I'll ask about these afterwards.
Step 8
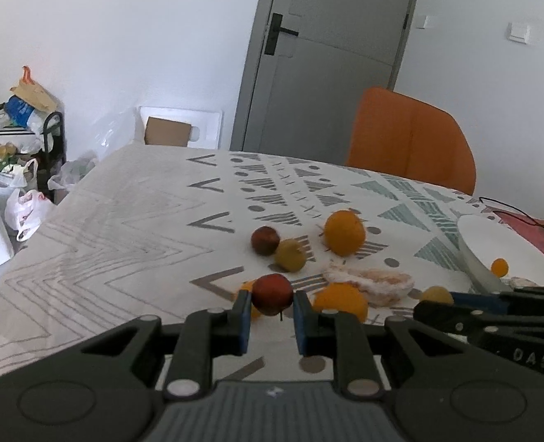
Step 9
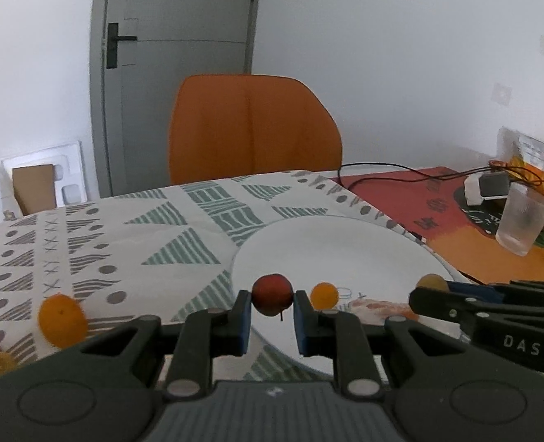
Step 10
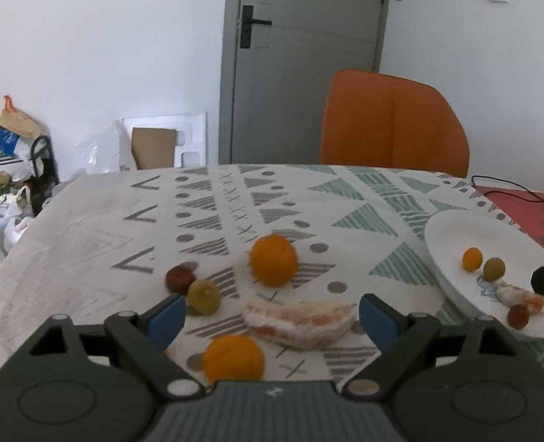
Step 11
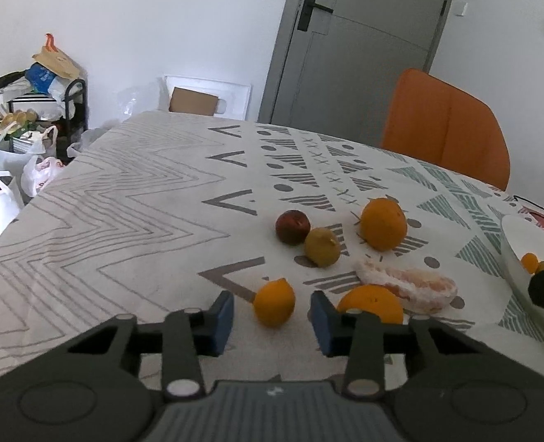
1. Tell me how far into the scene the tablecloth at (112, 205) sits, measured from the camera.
approximately 21.7cm
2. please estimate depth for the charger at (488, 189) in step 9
approximately 51.0cm
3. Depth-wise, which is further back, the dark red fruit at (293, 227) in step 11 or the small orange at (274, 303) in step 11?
the dark red fruit
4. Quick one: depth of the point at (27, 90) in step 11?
approximately 116.3cm
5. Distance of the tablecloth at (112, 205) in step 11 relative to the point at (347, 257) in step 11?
approximately 18.9cm
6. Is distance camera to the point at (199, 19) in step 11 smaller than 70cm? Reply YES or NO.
NO
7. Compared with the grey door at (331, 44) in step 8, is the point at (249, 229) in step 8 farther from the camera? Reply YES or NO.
NO
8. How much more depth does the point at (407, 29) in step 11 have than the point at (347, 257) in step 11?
approximately 110.5cm
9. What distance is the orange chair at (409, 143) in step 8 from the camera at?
approximately 82.7cm
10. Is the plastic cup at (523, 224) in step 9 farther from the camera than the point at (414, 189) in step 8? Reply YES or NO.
NO
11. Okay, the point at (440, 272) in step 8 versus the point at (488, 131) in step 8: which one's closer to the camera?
the point at (440, 272) in step 8
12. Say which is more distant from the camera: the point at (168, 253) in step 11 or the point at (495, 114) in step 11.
the point at (495, 114) in step 11
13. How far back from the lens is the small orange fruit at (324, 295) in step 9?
approximately 25.1cm
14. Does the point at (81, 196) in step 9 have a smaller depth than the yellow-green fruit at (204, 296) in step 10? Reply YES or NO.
NO
